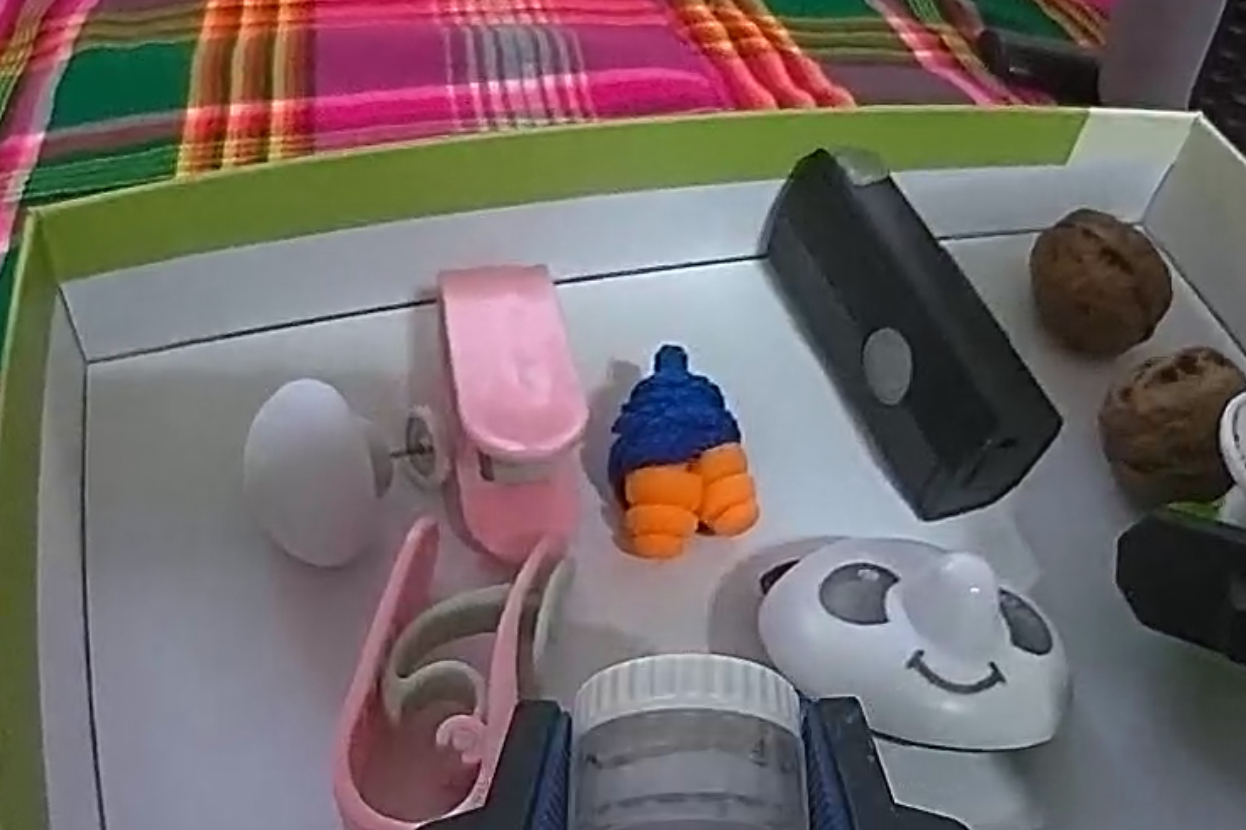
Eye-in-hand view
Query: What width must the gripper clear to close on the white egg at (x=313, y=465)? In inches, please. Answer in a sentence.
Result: In reality, the white egg at (x=313, y=465) is 1 in wide.
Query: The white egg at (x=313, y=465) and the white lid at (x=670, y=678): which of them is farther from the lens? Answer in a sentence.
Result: Of the white egg at (x=313, y=465) and the white lid at (x=670, y=678), the one sitting further away is the white egg.
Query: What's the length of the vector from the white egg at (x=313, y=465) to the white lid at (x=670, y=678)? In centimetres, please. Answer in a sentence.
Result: distance from the white egg at (x=313, y=465) to the white lid at (x=670, y=678) is roughly 6 cm
